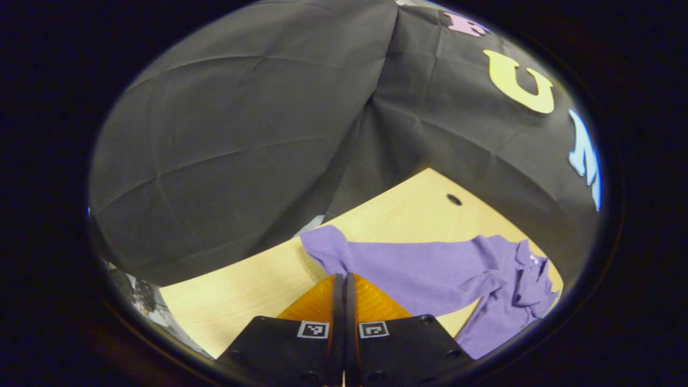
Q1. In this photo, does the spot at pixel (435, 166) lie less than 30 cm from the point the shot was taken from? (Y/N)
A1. N

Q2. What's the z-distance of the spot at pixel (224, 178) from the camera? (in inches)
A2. 18.7 in

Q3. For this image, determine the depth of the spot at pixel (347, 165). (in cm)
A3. 97.3 cm

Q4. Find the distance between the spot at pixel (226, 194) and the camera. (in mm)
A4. 510 mm

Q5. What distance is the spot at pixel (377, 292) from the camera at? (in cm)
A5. 10.3 cm

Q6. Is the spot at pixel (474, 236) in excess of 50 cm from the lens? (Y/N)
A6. N

